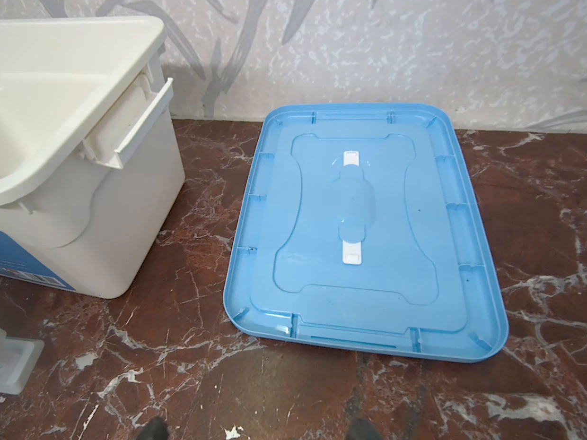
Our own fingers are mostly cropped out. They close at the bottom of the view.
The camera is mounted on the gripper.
Q: The blue lid at pixel (361, 260) - right of the hand or not?
A: Yes
Q: From the fingertips, how far forward (along the gripper axis) is the blue lid at pixel (361, 260), in cm? Roughly is fine.
A: About 22 centimetres
